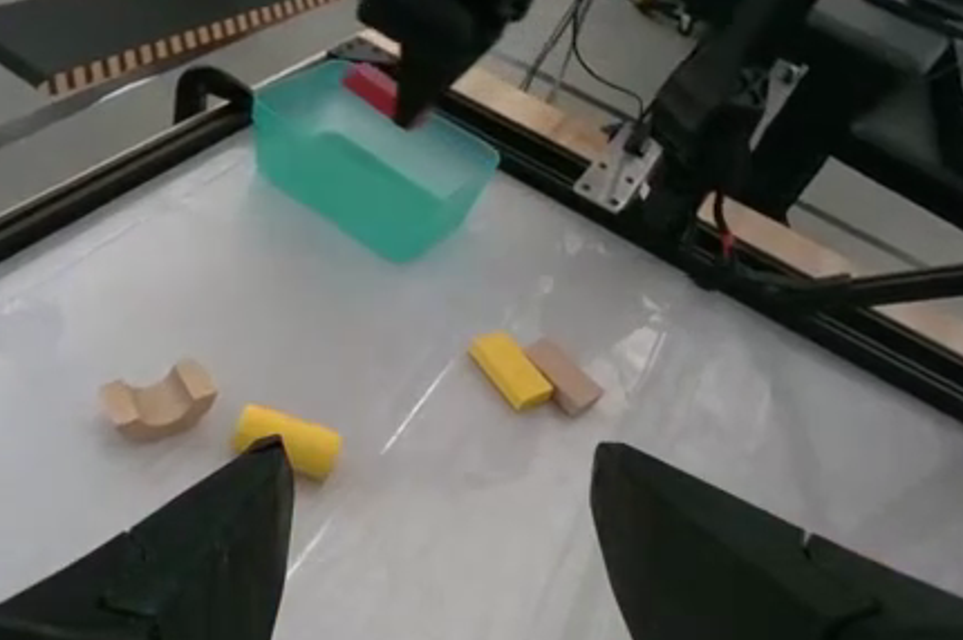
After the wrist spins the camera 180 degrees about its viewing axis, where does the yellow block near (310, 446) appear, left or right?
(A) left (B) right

(B) right

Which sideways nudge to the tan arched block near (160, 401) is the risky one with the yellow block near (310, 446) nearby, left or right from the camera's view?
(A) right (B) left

(A) right

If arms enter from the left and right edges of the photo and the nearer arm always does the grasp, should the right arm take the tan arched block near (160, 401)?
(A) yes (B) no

(B) no

